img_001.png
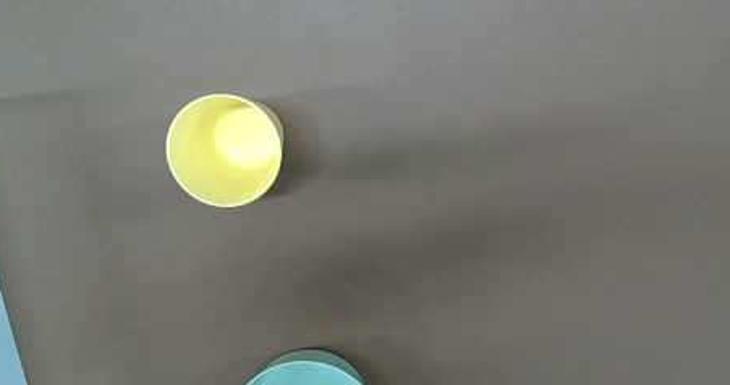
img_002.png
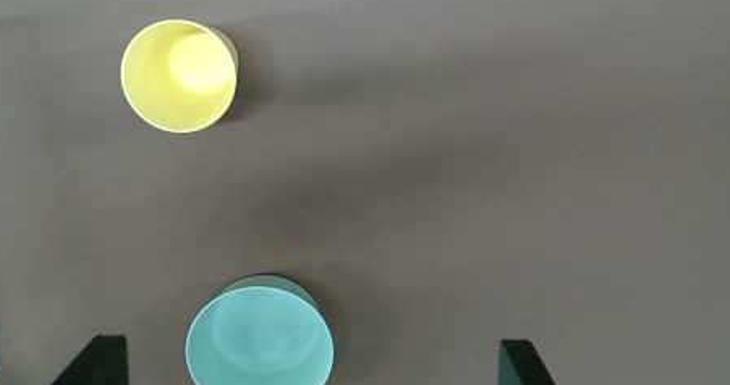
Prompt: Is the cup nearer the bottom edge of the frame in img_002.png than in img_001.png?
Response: No.

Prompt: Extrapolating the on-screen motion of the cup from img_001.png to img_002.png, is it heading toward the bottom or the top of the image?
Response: The top.

